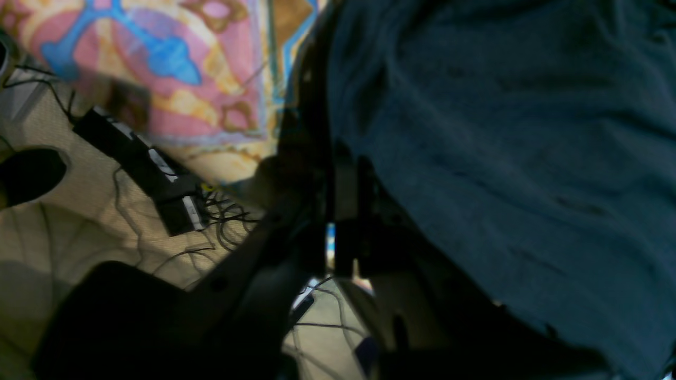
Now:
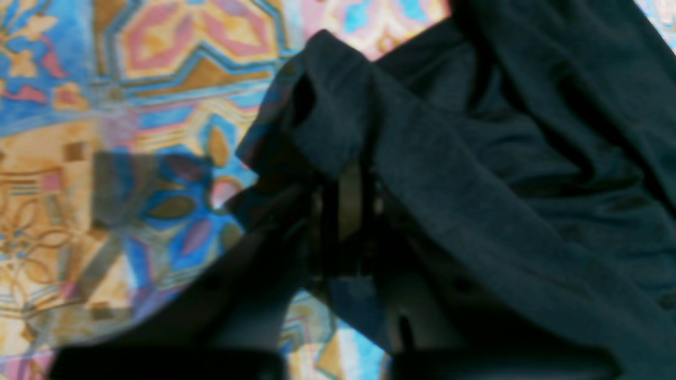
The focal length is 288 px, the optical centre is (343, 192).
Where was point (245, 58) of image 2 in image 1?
out of view
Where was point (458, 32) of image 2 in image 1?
out of view
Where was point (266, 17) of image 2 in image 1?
out of view
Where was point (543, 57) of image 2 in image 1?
out of view
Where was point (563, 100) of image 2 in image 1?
out of view
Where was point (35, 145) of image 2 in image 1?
out of view
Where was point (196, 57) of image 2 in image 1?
out of view
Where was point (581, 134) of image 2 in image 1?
out of view
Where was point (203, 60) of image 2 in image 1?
out of view
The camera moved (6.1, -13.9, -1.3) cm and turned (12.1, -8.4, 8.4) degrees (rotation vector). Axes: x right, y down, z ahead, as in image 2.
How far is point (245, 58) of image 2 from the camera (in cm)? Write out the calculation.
Match in image 1: out of view, so can't triangulate
Depth by eye ≈ 14.1 cm
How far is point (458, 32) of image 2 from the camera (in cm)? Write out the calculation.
Match in image 1: out of view, so can't triangulate
Depth by eye ≈ 15.8 cm
